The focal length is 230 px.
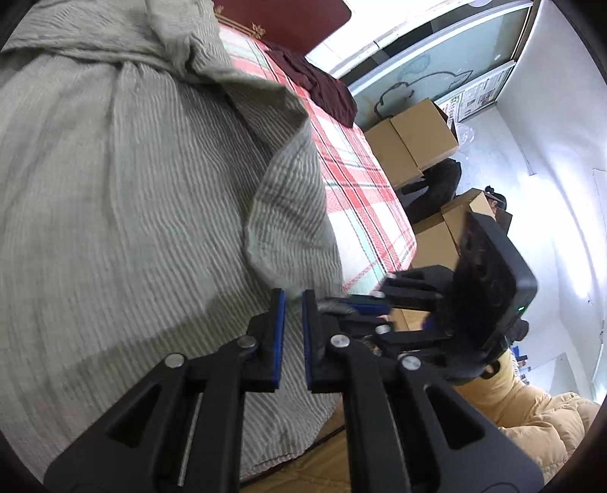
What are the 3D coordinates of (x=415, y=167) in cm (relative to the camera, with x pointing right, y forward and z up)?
(65.0, 110.6, 40.3)

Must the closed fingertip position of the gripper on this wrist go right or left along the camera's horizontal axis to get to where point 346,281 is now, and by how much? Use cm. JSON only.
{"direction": "right", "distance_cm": 5.7}

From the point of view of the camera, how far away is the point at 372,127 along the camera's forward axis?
4.085 ft

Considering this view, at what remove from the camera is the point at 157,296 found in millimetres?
105

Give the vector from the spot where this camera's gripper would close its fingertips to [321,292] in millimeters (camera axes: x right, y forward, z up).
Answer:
(21, 49, -6)

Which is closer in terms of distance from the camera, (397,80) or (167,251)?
(167,251)

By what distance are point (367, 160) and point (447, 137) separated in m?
0.804

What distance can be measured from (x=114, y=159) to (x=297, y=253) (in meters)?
0.142

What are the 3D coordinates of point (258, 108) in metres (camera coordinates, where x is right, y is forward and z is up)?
(-0.033, 0.180, 0.117)

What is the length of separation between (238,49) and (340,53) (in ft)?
1.680

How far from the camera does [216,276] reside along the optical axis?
0.134m

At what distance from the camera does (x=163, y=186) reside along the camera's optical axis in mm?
128

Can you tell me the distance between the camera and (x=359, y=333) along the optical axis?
0.164m

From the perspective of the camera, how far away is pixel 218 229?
146 mm

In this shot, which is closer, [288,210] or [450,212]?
[288,210]

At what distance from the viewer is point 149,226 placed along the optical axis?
113 mm

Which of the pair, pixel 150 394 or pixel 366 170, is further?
pixel 366 170

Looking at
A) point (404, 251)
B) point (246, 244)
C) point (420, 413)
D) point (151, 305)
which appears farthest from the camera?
point (404, 251)

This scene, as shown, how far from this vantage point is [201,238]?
136 millimetres

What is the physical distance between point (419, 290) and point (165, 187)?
0.239m

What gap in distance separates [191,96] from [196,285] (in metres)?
0.164

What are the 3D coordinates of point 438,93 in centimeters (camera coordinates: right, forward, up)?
(93.3, 108.6, 96.3)

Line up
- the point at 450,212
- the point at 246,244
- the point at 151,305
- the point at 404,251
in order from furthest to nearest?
the point at 450,212 → the point at 404,251 → the point at 246,244 → the point at 151,305

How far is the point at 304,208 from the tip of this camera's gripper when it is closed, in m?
0.072

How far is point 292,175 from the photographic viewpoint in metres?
0.161

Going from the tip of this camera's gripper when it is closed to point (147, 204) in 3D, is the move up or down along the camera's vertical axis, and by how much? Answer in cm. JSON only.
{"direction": "up", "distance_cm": 5.6}

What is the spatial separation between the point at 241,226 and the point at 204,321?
0.230 feet
